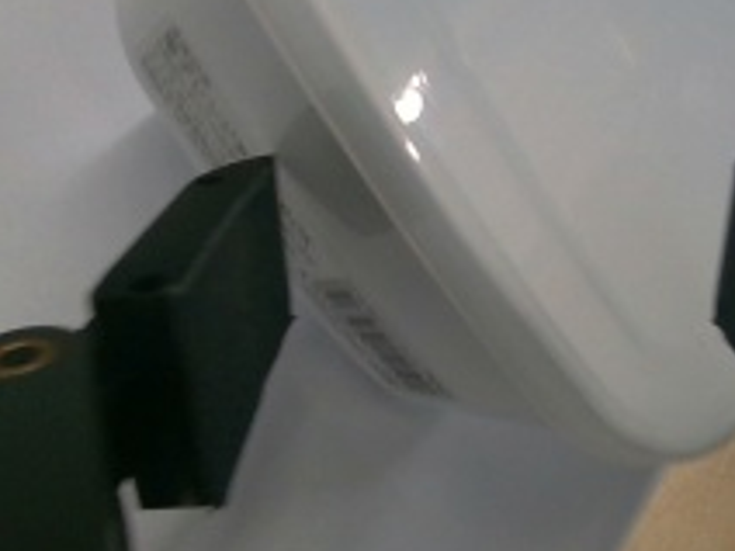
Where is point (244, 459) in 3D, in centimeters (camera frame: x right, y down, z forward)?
(-2.1, 3.3, 14.0)

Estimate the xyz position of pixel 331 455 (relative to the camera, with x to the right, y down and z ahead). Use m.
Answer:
(-0.006, 0.033, 0.144)

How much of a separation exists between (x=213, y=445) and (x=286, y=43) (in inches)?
1.96

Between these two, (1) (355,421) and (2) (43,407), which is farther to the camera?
(1) (355,421)

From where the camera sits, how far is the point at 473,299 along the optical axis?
102 mm

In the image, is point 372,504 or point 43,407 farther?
point 372,504

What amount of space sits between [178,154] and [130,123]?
1.1cm

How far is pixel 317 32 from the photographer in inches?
3.71

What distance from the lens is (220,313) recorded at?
0.275 feet

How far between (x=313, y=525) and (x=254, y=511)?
0.011 meters

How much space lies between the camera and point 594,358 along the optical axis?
0.106m

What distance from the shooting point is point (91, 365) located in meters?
0.073

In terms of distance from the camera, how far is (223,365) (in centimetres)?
8.5

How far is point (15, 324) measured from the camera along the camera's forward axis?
13.7cm

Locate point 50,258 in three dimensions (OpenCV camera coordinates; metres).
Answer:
(-0.056, -0.003, 0.142)

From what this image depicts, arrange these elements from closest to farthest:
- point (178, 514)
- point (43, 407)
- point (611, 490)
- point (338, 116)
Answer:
point (43, 407) < point (338, 116) < point (178, 514) < point (611, 490)

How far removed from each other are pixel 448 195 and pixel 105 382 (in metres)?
0.046

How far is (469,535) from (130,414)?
0.088 metres

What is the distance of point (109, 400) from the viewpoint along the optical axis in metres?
0.077

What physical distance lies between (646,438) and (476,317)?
1.27 inches

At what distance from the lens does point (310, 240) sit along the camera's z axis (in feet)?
0.383

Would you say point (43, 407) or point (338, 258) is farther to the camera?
point (338, 258)

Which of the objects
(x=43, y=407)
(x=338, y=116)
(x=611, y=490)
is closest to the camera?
(x=43, y=407)
